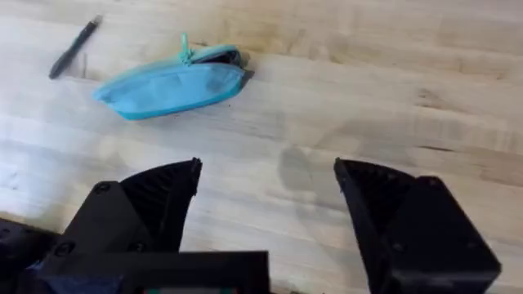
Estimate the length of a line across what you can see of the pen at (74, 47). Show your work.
Real size ~ 14.8 cm
Edges: (50, 78), (101, 16)
Apparent size = sqrt((101 - 50)**2 + (78 - 16)**2) = 80 px
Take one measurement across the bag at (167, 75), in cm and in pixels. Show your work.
Real size ~ 22.5 cm
Edges: (93, 94), (240, 58)
Apparent size = sqrt((240 - 93)**2 + (94 - 58)**2) = 151 px
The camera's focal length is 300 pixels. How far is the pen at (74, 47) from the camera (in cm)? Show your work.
Depth = focal length * real size / apparent size = 300 * 14.8 / 80 = 55.5 cm
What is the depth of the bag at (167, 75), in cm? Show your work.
Depth = focal length * real size / apparent size = 300 * 22.5 / 151 = 44.7 cm
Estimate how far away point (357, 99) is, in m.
0.467
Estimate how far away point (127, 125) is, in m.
0.533
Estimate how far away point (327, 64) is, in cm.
47.4
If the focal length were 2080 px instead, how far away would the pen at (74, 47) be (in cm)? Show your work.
Depth = focal length * real size / apparent size = 2080 * 14.8 / 80 = 384.8 cm
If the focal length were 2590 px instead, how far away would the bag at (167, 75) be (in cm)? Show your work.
Depth = focal length * real size / apparent size = 2590 * 22.5 / 151 = 385.9 cm
